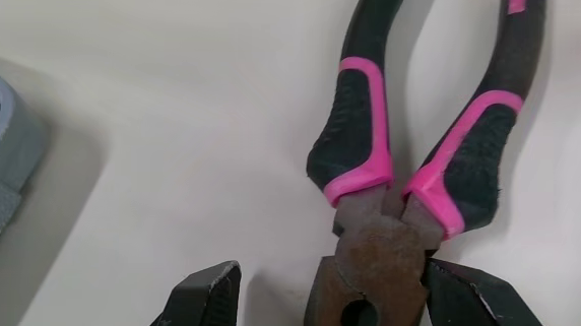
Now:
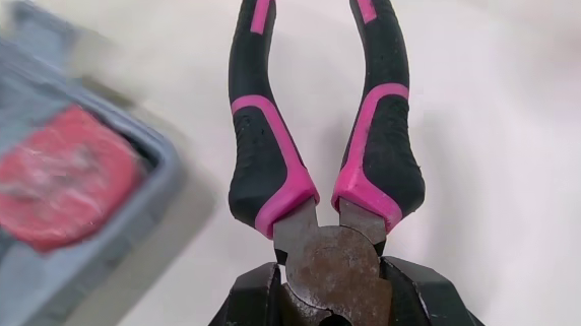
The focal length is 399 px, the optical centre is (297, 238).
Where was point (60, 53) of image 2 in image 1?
out of view
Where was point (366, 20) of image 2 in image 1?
moved
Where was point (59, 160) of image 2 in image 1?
out of view
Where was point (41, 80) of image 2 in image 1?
out of view
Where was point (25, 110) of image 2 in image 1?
out of view
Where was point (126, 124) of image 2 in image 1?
out of view
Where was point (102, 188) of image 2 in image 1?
out of view
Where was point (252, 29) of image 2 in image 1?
out of view
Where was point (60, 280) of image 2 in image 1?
out of view
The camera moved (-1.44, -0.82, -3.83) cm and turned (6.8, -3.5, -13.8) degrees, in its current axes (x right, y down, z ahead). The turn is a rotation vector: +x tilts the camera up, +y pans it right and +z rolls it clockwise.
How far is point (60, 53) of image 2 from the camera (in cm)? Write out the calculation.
Match in image 1: out of view, so can't triangulate
Depth ~ 17.6 cm
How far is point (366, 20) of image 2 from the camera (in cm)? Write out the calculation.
Match in image 1: it moved, so can't triangulate
Depth ~ 11.9 cm
